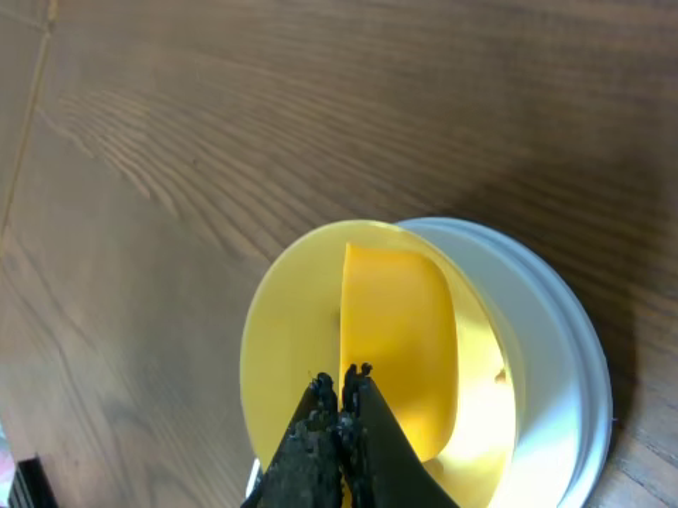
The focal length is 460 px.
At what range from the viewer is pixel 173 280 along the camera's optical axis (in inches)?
15.70

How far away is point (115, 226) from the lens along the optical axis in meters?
0.483

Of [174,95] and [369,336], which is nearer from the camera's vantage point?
[369,336]

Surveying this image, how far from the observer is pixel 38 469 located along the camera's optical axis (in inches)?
21.87

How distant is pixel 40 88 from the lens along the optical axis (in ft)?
2.292

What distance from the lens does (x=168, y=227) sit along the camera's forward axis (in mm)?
412

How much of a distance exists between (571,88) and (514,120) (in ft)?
0.087

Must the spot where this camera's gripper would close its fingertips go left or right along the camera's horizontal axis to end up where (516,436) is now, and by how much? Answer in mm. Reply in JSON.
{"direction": "right", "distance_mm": 52}

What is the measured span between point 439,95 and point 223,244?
0.198m

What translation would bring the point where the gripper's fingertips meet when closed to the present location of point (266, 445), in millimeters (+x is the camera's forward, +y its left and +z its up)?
(98, 28, -46)

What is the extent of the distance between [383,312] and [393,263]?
0.61 inches

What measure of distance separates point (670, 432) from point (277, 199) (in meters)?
0.247

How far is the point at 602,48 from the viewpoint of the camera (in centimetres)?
19.9

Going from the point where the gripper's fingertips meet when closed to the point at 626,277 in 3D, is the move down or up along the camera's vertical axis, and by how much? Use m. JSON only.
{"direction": "up", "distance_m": 0.025}

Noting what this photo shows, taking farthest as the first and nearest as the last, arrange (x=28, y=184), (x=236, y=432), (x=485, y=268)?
1. (x=28, y=184)
2. (x=236, y=432)
3. (x=485, y=268)

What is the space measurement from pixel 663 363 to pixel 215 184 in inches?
12.33

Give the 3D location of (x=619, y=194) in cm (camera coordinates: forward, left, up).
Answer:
(19.0, -11.5, 2.5)

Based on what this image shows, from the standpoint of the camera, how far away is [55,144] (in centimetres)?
62.6

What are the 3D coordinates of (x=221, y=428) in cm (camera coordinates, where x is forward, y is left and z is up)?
(33.9, 8.8, -13.0)

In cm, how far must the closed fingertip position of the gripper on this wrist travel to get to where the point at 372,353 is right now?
2.2

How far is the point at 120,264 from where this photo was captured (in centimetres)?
46.5

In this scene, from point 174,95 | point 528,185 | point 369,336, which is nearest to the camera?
point 369,336

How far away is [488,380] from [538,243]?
0.309ft

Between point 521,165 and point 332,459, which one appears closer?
point 332,459

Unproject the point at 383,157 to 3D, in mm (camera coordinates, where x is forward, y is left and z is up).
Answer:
(267, -26, 56)

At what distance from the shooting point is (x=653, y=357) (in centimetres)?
17.8

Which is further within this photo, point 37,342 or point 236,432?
point 37,342
